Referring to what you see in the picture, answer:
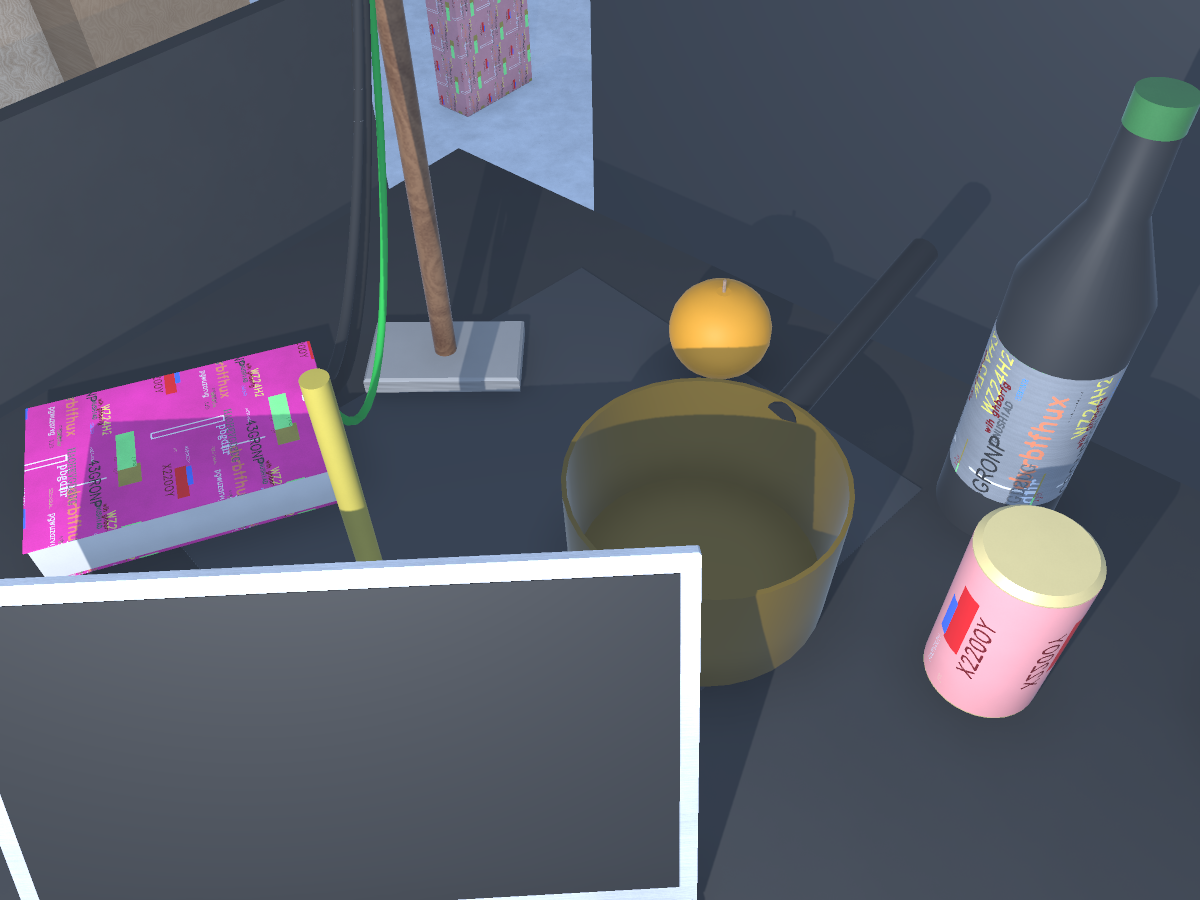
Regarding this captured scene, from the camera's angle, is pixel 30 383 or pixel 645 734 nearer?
pixel 645 734

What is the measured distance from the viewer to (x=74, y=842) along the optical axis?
18.53 inches

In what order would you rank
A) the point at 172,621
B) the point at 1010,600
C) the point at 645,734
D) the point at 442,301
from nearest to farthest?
the point at 172,621
the point at 645,734
the point at 1010,600
the point at 442,301

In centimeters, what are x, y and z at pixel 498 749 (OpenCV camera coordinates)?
(-4.7, 13.7, 45.8)

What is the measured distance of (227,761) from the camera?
1.491ft

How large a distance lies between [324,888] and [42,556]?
30.3cm

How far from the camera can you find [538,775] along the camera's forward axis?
466 mm

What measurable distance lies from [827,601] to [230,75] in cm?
72.9

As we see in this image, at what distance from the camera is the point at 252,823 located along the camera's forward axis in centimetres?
47.1

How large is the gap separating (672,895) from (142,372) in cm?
56.9

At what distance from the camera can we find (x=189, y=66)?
2.957ft

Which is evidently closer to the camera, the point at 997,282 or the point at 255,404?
the point at 255,404

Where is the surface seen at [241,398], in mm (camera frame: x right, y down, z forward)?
(-258, -37, 720)

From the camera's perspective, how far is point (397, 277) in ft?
2.857

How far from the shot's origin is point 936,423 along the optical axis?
0.744 metres

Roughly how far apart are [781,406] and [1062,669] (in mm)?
231

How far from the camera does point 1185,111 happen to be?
46.3cm
